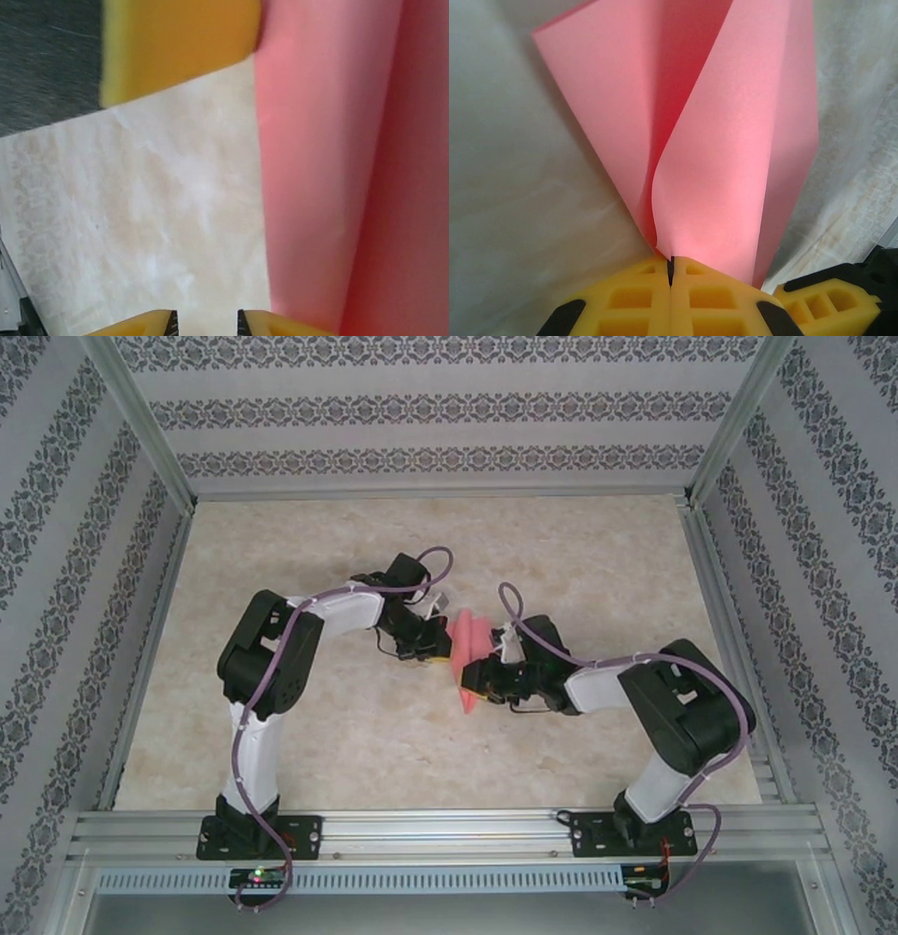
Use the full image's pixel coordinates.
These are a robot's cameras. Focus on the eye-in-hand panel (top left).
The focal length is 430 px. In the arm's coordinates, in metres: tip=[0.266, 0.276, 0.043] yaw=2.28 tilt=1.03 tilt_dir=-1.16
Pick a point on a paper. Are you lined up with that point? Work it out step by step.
Paper: at (400, 121)
Going straight down, the gripper lands at: (301, 297)
Gap right in the picture ≈ 0.022 m
Gap up in the picture ≈ 0.046 m
Picture right, in the arm's axes = (cos(yaw), sin(yaw)) = (cos(2.28), sin(2.28)) = (-0.651, 0.759)
Picture up, in the arm's axes = (-sin(yaw), cos(yaw)) = (-0.759, -0.651)
Move = gap right × picture right + gap up × picture up = 0.022 × (-0.651, 0.759) + 0.046 × (-0.759, -0.651) = (-0.049, -0.013) m
Target = tip + move = (0.266, 0.276) + (-0.049, -0.013) = (0.217, 0.263) m
Distance to move = √((-0.049)² + (-0.013)²) = 0.051 m
Lined up (within 0.02 m)? 0.051 ≥ 0.02, so no
